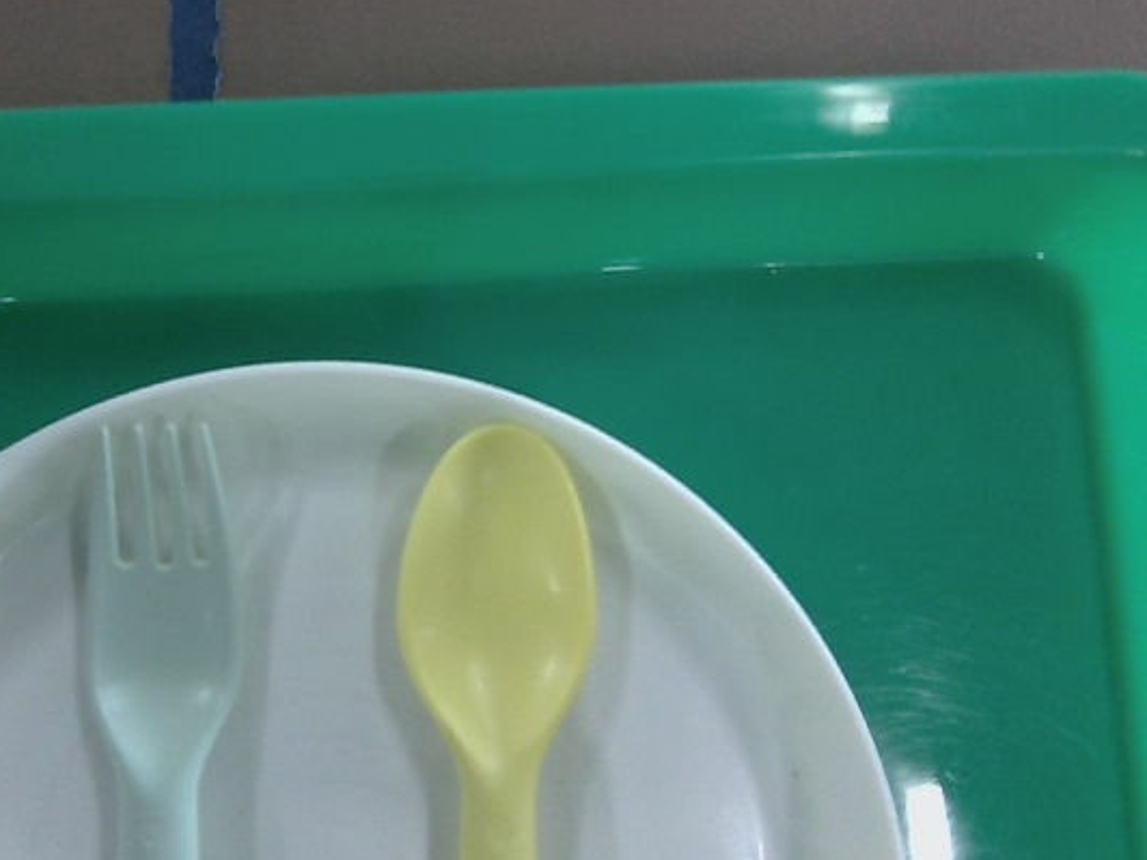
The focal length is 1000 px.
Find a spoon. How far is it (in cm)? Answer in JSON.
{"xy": [499, 589], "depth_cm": 16.7}
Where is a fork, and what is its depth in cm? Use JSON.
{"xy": [160, 621], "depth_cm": 16.6}
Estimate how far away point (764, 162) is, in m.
0.159
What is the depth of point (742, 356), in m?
0.186
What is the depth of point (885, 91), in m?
0.159
